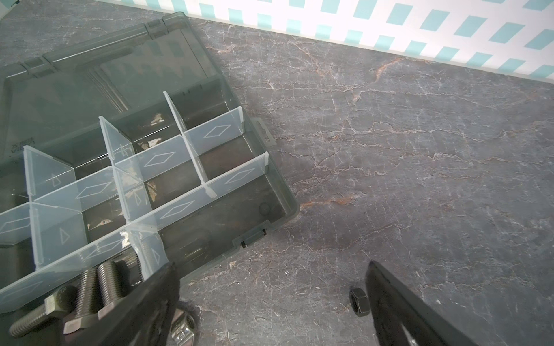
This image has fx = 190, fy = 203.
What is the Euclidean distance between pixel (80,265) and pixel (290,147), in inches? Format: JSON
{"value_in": 10.3}
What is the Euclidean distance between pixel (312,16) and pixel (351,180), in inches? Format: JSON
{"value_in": 12.1}
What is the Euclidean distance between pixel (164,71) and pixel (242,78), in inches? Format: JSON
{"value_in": 5.0}
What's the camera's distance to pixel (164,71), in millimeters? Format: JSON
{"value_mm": 319}
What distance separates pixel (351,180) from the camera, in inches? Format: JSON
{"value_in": 10.2}
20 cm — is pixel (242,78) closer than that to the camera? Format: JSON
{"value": false}
